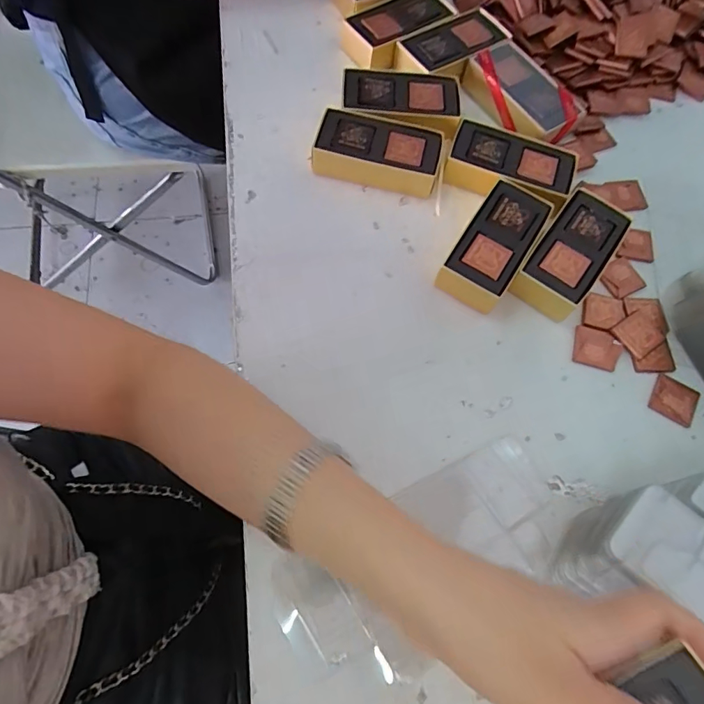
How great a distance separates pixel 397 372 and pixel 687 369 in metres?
0.24

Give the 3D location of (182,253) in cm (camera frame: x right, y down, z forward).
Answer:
(-45.7, -26.6, 123.3)

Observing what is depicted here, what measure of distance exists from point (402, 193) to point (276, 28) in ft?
0.84

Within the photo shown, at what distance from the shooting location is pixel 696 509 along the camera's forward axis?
29.3cm

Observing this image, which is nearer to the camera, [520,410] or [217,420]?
[217,420]

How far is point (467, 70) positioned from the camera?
0.46 metres

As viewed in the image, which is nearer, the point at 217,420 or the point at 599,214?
the point at 217,420

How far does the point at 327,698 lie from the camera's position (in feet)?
0.94

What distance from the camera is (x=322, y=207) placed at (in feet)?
1.39

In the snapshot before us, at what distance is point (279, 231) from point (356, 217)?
7.1 cm

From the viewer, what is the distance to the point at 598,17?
49.5 cm

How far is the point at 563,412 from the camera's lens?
14.35 inches

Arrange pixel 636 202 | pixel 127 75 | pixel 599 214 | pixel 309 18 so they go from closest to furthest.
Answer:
1. pixel 599 214
2. pixel 636 202
3. pixel 309 18
4. pixel 127 75

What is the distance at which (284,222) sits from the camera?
0.42m

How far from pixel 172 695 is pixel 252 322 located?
1.115 ft

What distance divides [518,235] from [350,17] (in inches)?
11.86

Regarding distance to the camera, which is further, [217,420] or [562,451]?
[562,451]

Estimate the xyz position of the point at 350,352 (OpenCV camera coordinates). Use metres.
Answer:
(-0.001, 0.000, 0.374)

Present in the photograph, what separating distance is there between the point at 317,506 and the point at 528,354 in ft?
0.77

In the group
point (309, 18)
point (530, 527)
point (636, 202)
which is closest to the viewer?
point (530, 527)

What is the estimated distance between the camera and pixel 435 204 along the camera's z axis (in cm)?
42.3

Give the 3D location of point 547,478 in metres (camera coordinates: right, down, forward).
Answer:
(0.147, 0.095, 0.345)

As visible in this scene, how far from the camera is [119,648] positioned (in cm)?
38.4
